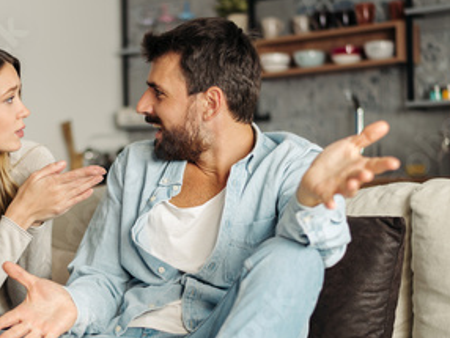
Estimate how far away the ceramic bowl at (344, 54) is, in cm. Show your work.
Edges: (330, 54), (361, 54)
Actual span ≈ 15.7 cm
Span in the image = 361 - 330 = 31 px
Focal length ≈ 800 px
Distance = focal length * actual span / span in the image = 800 * 15.7 / 31 = 405.2 cm
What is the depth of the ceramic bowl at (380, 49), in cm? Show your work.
Edges: (363, 51), (394, 48)
Actual span ≈ 15.2 cm
Span in the image = sqrt((394 - 363)^2 + (51 - 48)^2) = 31 px
Distance = focal length * actual span / span in the image = 800 * 15.2 / 31 = 392.3 cm
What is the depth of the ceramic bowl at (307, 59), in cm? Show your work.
Edges: (292, 59), (325, 57)
Actual span ≈ 17.3 cm
Span in the image = sqrt((325 - 292)^2 + (59 - 57)^2) = 33 px
Distance = focal length * actual span / span in the image = 800 * 17.3 / 33 = 419.4 cm
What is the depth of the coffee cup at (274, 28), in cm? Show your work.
Edges: (261, 27), (284, 27)
Actual span ≈ 12.7 cm
Span in the image = 284 - 261 = 23 px
Distance = focal length * actual span / span in the image = 800 * 12.7 / 23 = 441.7 cm
